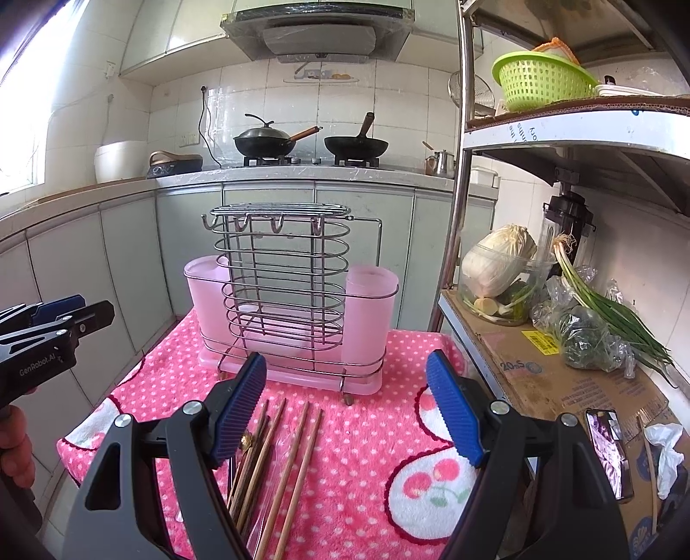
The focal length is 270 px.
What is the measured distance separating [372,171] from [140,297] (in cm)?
114.0

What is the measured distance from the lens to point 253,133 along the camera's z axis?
3.571ft

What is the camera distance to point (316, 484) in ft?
0.717

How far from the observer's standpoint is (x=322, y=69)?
1210 mm

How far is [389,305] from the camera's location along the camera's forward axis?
0.287m

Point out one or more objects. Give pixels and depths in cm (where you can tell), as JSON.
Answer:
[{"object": "pink dotted towel", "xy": [345, 431], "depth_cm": 28.7}, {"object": "wire rack", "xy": [280, 293]}]

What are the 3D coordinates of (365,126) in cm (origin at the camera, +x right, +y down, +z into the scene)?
(7.5, -63.1, 92.6)

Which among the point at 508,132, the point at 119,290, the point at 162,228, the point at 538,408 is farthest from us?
the point at 162,228

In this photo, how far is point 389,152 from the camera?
56.28 inches

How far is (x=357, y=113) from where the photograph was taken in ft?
4.393

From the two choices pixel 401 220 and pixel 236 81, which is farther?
pixel 236 81

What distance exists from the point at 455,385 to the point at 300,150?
1.604m

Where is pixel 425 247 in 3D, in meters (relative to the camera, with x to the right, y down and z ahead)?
(0.337, -0.156, 1.085)

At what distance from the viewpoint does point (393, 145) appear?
141.3 cm

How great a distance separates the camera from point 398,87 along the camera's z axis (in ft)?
4.134

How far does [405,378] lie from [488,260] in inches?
10.78

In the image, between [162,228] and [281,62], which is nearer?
[162,228]

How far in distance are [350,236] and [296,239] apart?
21.8cm
